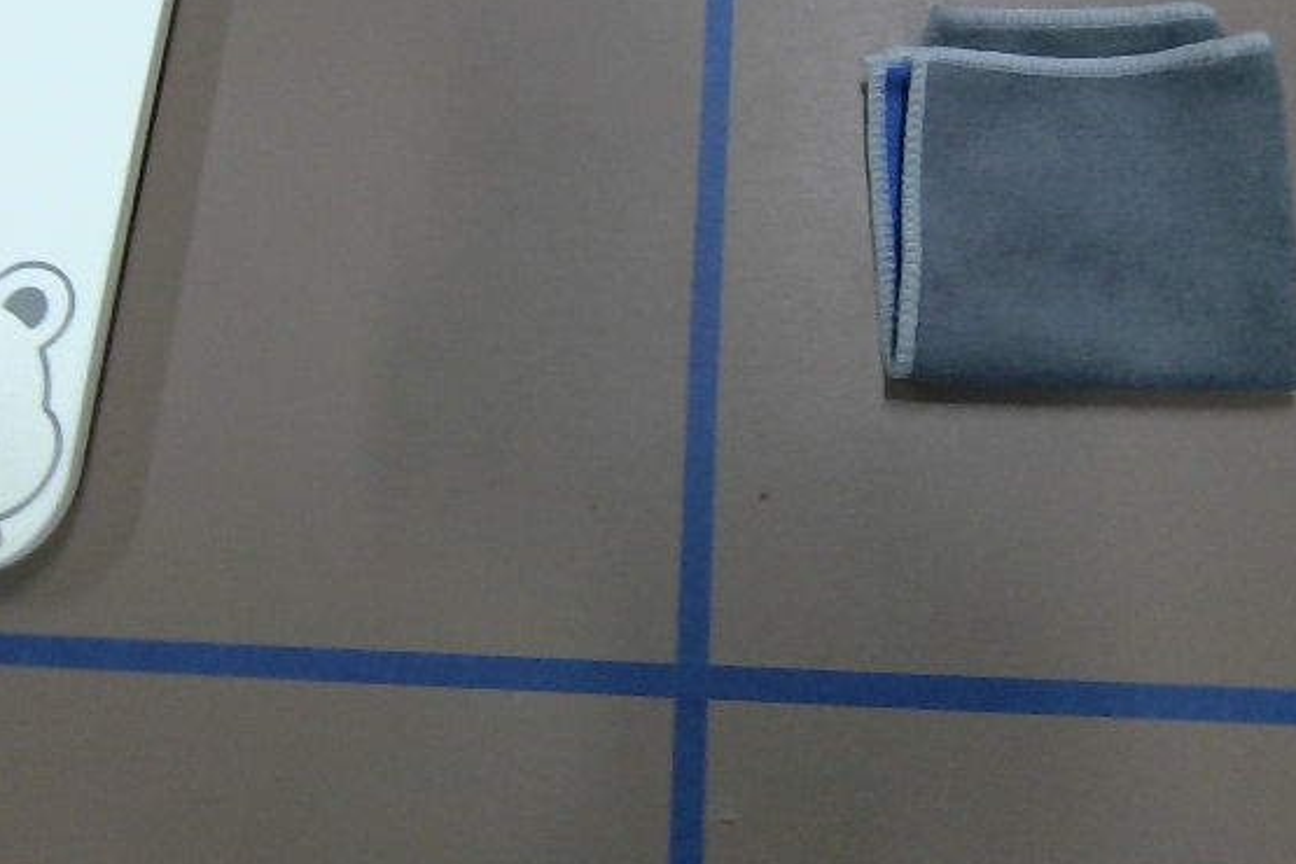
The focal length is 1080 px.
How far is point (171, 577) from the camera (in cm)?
34.7
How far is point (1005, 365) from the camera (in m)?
0.33
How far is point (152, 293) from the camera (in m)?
0.38
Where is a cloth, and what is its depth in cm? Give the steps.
Location: (1084, 220)
Edges: (872, 200), (1290, 196)
Apparent size = √((1290 − 872)² + (200 − 196)²) = 418 px
True size ≈ 12.9 cm
Distance = focal length × true size / apparent size = 1080 × 12.9 / 418 = 33.3 cm
